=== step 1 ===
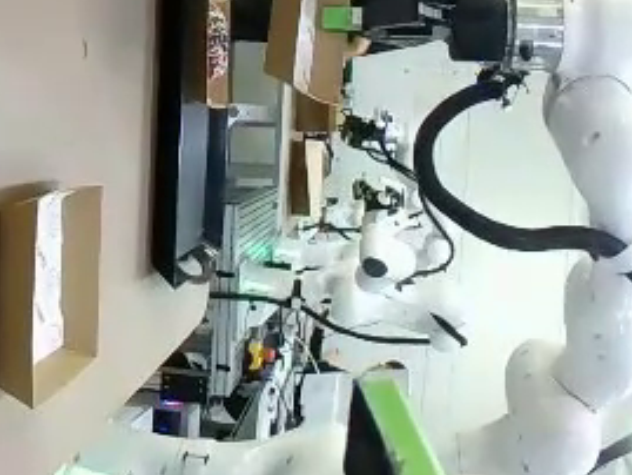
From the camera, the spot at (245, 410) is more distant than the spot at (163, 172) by 2.05 metres.
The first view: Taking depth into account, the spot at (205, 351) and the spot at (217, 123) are 1.74 metres apart.
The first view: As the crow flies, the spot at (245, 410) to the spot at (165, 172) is 2.17 metres.
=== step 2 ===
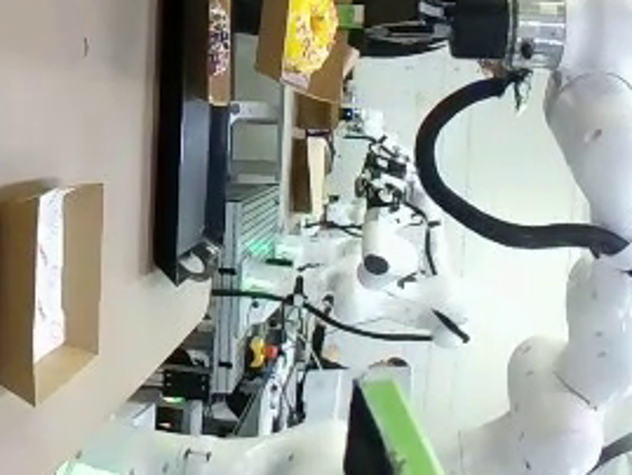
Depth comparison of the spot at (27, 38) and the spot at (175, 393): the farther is the spot at (175, 393).
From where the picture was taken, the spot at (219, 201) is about 1.19 metres away.
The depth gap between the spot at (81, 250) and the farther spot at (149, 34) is 0.21 metres.
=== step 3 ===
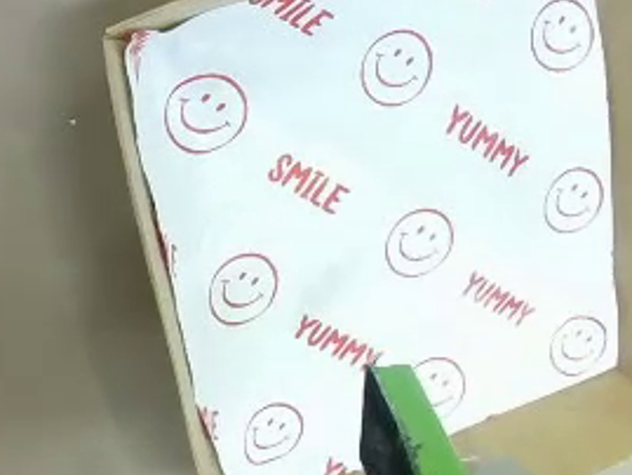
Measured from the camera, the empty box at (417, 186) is 0.20 metres away.
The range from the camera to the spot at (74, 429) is 0.21 metres.
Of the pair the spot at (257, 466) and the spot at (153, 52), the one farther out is the spot at (257, 466).
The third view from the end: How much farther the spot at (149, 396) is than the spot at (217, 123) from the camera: 1.64 metres.
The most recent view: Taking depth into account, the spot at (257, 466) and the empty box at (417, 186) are 0.08 metres apart.
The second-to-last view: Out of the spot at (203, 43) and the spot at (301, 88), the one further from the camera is the spot at (203, 43).
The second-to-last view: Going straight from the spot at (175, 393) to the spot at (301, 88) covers 2.27 metres.
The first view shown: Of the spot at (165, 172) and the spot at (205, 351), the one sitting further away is the spot at (205, 351).
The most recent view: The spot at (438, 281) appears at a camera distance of 0.21 metres.
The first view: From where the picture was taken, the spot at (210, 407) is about 2.93 metres away.
